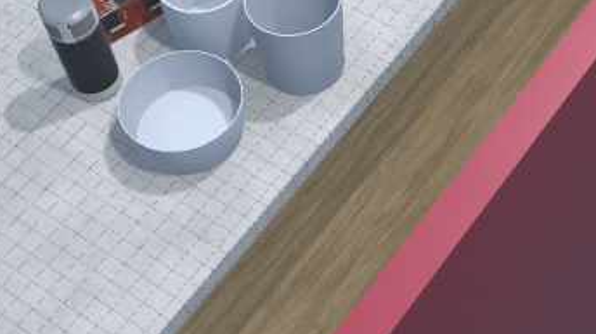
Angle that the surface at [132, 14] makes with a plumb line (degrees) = 0
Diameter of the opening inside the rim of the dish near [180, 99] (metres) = 0.125
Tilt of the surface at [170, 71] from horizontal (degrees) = 82
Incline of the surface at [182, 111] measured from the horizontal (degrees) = 0
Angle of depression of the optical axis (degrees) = 56
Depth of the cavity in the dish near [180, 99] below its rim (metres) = 0.050
